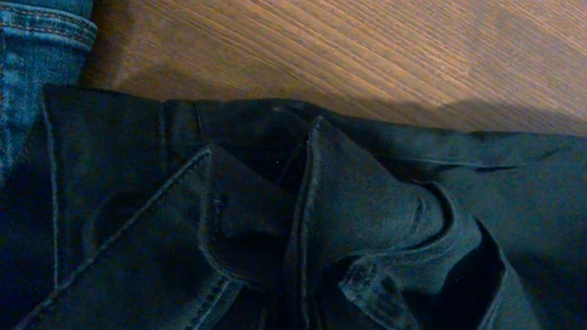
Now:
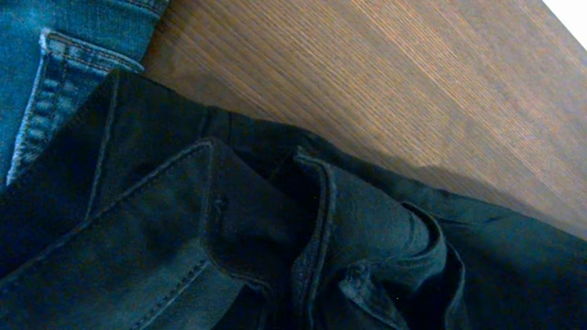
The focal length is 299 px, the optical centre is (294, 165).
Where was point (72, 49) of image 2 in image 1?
[6, 14]
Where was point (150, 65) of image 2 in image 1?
[107, 23]
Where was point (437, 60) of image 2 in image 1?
out of view
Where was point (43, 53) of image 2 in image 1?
out of view
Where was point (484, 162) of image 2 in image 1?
[528, 61]
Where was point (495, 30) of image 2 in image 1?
out of view
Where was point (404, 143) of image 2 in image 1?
[421, 56]
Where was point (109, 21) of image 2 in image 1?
out of view
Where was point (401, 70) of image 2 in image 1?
out of view
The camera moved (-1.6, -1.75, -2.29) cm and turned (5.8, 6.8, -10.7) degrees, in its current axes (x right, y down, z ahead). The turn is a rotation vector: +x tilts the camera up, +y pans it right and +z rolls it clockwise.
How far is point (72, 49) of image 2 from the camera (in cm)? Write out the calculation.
Same point in image 1: (6, 14)
Lens distortion: small
Corrected for the turn = (6, 14) rotated by (-5.8, -6.8, 10.7) degrees = (-17, -22)
Parallax in x = -17 - 72 = -89 px
Pixels from centre = -17 - 294 = -311 px
Depth = (focal length * move right - pixels from centre * move ahead) / parallax = (299 * (-1.6) - (-311) * (-2.29)) / (-89) = (-478.4 - 712.19) / (-89) = -1190.59 / (-89) = 13.4 cm
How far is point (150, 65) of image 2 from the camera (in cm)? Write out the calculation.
Same point in image 1: (107, 23)
Lens distortion: small
Corrected for the turn = (107, 23) rotated by (-5.8, -6.8, 10.7) degrees = (94, 13)
Parallax in x = 94 - 150 = -56 px
Pixels from centre = 94 - 294 = -200 px
Depth = (focal length * move right - pixels from centre * move ahead) / parallax = (299 * (-1.6) - (-200) * (-2.29)) / (-56) = (-478.4 - 458) / (-56) = -936.4 / (-56) = 16.7 cm
